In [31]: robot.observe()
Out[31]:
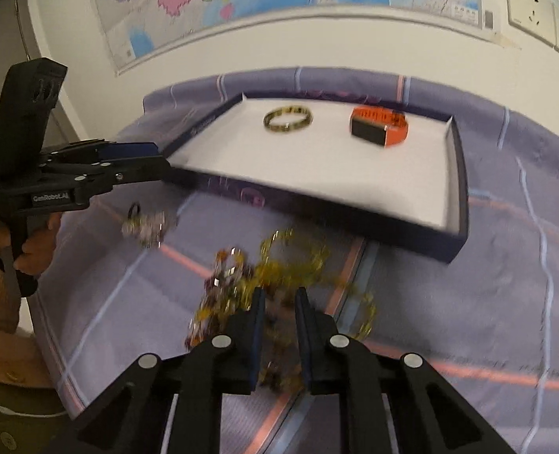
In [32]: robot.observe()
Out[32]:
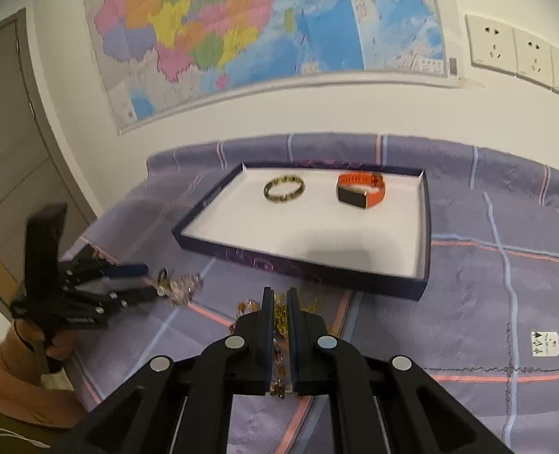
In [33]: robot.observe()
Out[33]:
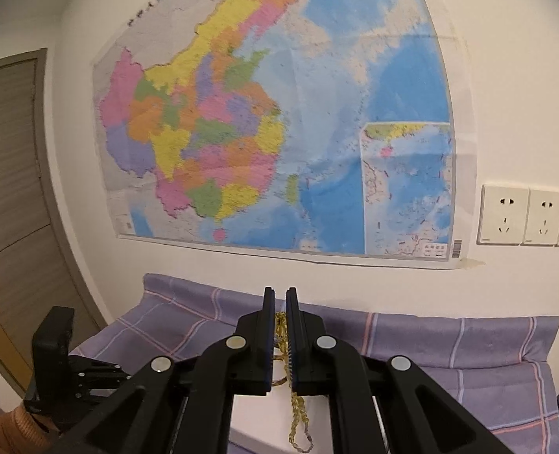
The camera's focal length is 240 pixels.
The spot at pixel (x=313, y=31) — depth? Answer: 25.9 cm.
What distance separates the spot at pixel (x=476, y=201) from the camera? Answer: 24.9 cm.
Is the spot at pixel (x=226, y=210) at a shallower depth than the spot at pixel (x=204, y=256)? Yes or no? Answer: Yes.
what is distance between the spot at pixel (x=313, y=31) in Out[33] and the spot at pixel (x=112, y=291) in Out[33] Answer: 134.7 cm.
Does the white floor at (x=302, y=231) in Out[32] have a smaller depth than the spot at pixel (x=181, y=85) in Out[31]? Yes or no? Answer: Yes.
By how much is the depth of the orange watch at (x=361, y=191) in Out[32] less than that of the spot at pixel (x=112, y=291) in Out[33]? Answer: 73.8 cm.
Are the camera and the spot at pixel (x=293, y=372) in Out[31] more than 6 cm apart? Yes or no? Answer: Yes.
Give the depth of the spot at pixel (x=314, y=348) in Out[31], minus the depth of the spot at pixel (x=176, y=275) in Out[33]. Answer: -54.4 cm.
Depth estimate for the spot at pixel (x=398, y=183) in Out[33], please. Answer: 29.6 cm.
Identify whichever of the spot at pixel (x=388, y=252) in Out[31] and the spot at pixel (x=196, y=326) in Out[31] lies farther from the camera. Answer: The spot at pixel (x=388, y=252) in Out[31].
